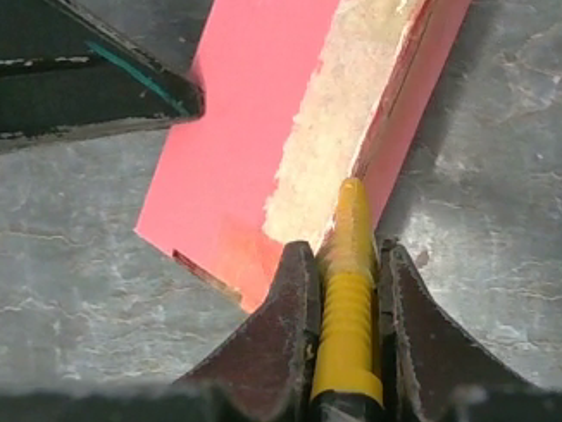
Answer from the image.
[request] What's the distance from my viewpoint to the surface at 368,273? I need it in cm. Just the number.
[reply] 12.6
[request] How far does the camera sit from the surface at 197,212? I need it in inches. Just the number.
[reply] 9.6
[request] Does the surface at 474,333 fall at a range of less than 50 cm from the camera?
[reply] yes
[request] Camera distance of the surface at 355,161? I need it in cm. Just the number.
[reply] 20.5
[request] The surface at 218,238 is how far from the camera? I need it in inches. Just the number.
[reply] 9.4
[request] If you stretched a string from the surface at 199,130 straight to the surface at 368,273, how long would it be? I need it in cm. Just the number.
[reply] 13.2
